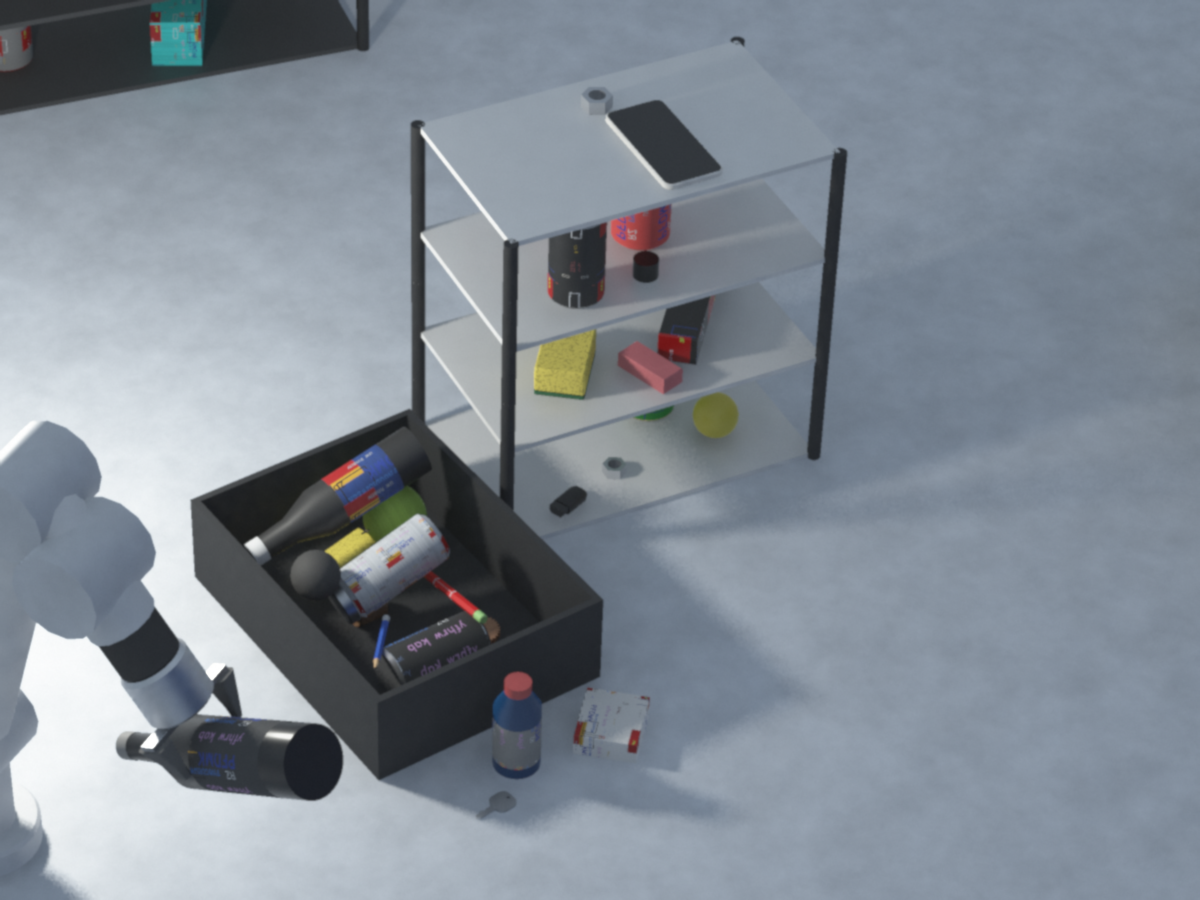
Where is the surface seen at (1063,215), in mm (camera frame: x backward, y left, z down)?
(-4924, -617, -312)

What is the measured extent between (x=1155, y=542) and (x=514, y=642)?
83.6cm

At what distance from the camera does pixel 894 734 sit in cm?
416.8

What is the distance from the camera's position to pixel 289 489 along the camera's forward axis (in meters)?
4.33

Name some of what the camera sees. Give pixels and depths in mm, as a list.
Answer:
- pencil [456, 597]: 4214 mm
- nut [614, 468]: 4472 mm

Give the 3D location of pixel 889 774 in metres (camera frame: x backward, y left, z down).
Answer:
(-4.120, -0.322, 0.361)

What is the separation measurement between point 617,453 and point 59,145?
973 mm

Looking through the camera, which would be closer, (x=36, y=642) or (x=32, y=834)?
(x=32, y=834)

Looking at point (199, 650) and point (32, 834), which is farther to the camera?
point (199, 650)

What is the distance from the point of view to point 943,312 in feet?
15.61

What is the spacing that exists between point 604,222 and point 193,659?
0.81 metres

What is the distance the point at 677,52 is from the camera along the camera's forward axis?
5.19 meters

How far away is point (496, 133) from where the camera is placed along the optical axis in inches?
167.11

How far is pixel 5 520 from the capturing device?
3.57 m

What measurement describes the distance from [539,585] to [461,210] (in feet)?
2.64

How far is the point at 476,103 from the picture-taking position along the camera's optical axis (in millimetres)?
5081

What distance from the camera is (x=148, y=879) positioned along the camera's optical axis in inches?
156.16

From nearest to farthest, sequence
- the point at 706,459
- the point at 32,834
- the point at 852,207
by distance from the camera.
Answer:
the point at 32,834, the point at 706,459, the point at 852,207
